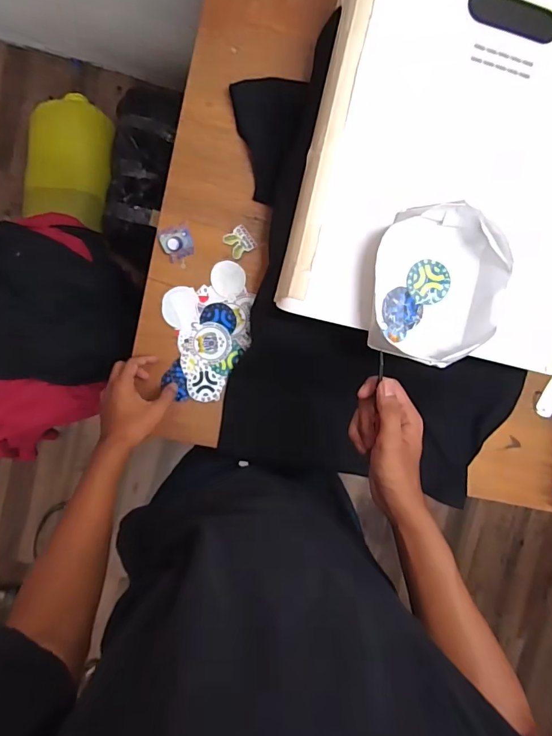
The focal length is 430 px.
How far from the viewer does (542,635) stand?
1.722 metres

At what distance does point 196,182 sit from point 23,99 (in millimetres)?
1135

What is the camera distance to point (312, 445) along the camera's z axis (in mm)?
715

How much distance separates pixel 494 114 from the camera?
1.852 ft

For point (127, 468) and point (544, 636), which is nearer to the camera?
point (127, 468)

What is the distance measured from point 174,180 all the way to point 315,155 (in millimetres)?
244

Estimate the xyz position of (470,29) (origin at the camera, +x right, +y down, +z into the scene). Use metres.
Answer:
(0.241, -0.420, 0.533)

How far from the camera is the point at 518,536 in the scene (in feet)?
5.392

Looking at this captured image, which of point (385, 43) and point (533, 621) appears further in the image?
point (533, 621)

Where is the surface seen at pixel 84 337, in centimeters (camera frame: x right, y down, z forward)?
(-39.7, -6.3, 88.3)

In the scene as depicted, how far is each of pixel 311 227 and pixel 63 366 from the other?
0.605 m

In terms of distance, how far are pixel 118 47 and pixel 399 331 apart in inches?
67.38

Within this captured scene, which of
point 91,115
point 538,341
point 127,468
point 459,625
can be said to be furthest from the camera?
point 127,468

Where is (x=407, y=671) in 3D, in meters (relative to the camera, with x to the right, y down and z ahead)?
(0.096, 0.221, 0.312)

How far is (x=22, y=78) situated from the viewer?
1357 millimetres

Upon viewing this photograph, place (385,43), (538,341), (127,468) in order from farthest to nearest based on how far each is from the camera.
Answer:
(127,468)
(538,341)
(385,43)

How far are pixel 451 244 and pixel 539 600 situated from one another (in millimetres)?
1780

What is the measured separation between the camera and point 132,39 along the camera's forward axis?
5.183 feet

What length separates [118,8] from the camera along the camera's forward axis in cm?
151.4

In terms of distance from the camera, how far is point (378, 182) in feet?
1.836

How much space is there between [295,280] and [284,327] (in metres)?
0.144

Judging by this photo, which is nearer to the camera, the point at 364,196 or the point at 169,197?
the point at 364,196

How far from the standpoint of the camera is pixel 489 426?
0.721 metres
